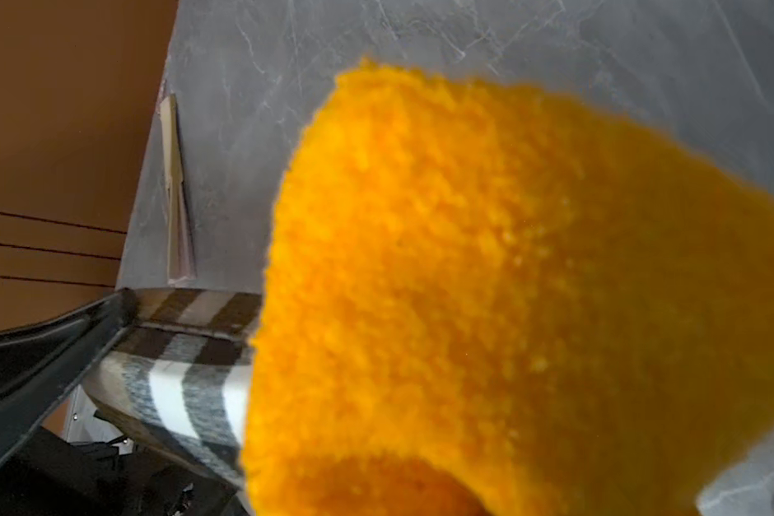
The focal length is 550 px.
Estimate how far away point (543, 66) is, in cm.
33.2
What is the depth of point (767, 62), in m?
0.26
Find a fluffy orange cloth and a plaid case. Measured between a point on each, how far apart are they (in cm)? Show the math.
Fluffy orange cloth: pixel (434, 505), depth ≈ 6.8 cm
Plaid case: pixel (170, 385), depth ≈ 14.6 cm
Difference in the image plane ≈ 6.6 cm
Depth difference = 14.6 - 6.8 = 7.8 cm
Straight-line distance = sqrt(difference in the image plane^2 + depth difference^2) = sqrt(6.6^2 + 7.8^2) = 10.2 cm
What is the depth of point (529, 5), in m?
0.34
